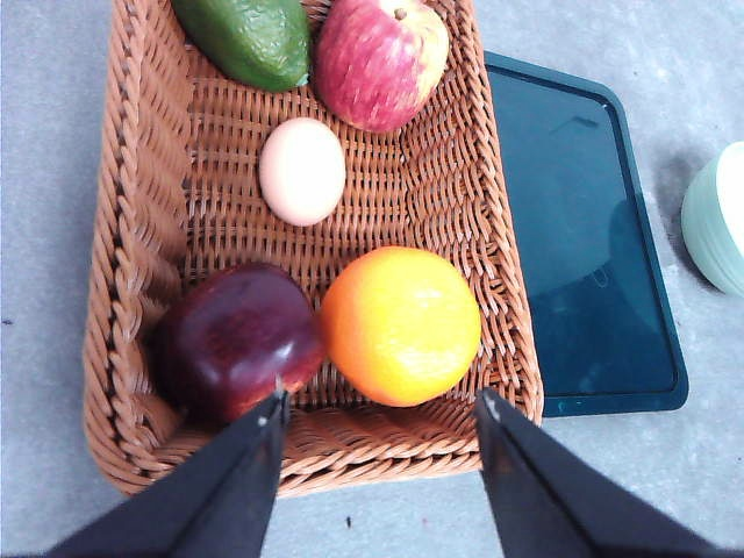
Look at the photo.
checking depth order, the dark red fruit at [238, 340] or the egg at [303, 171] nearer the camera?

The dark red fruit.

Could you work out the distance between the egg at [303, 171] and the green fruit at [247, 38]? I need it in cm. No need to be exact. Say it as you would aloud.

Seven centimetres.

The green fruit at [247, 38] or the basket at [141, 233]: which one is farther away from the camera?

The green fruit.

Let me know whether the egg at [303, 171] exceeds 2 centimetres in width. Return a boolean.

True

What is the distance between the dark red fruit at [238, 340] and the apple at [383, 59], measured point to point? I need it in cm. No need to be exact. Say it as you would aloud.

Sixteen centimetres.

